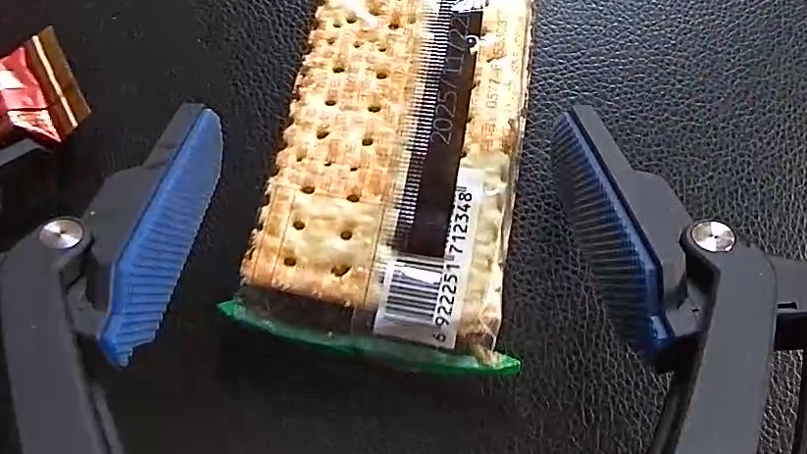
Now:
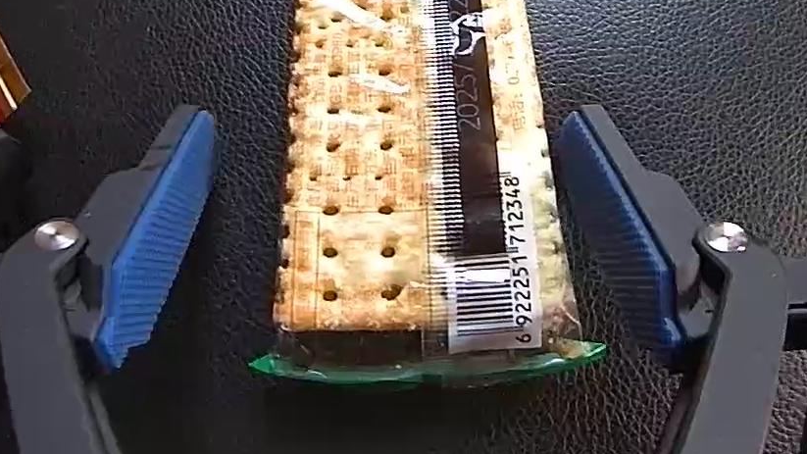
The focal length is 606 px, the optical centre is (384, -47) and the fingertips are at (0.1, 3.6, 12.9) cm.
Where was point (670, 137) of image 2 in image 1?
[684, 145]
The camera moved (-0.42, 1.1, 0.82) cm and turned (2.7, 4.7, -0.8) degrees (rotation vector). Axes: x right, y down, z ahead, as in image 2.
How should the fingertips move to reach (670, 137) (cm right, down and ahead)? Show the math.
Same point in image 1: (684, 145)
Lens distortion: too large to triangulate
Estimated depth ~ 12.0 cm
Right of the camera ~ 6.4 cm
Down from the camera ~ 4.1 cm
Offset = (right, down, depth) - fingertips = (6.4, 4.1, 12.0) - (0.1, 3.6, 12.9) = (6.3, 0.5, -0.9) cm
Is that point where the fingertips would close? no
